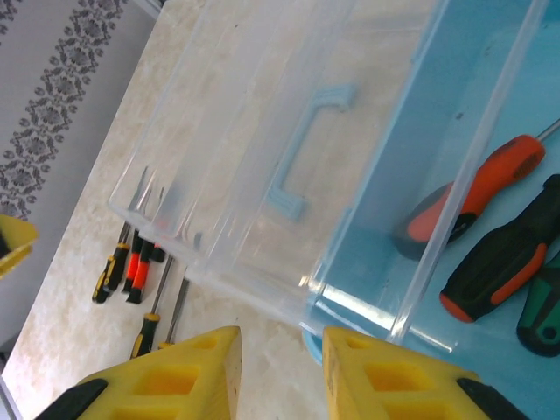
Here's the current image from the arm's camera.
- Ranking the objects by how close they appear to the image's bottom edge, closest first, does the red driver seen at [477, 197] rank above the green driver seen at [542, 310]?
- No.
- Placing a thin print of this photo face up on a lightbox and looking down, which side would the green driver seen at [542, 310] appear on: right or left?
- Right.
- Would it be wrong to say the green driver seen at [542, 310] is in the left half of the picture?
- Yes.
